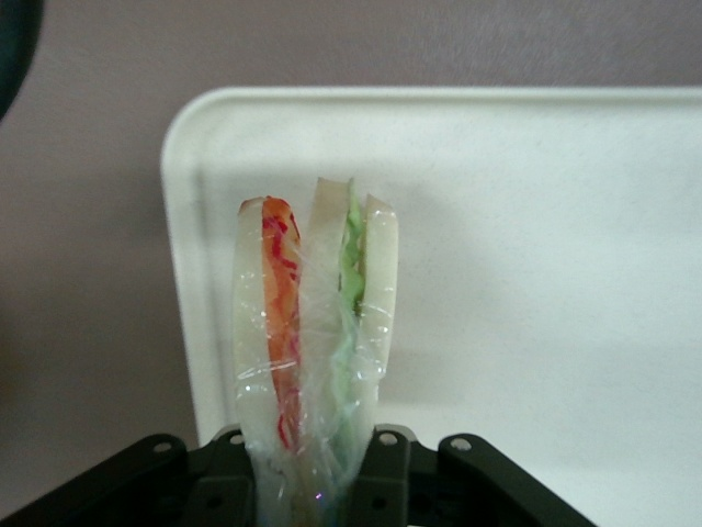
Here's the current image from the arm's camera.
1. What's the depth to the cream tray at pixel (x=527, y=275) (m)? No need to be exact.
0.18m.
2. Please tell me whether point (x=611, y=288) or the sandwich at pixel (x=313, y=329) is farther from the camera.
Point (x=611, y=288).
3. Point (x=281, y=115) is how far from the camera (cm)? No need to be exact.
17cm.
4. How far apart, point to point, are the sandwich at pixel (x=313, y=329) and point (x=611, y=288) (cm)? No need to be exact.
14cm.
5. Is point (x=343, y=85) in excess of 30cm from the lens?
No.
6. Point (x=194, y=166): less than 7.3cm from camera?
No.
